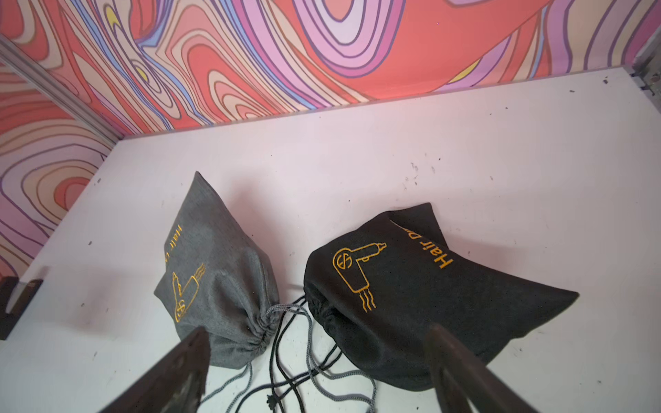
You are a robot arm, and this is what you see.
- how far is the black pouch located at (386, 283) away from the gripper tips
Give it in millimeters. No need to be exact. Tell me briefly.
- 161 mm in a straight line.
- Does aligning the hand with the grey drawstring pouch located at (217, 288) involve moving right?
- no
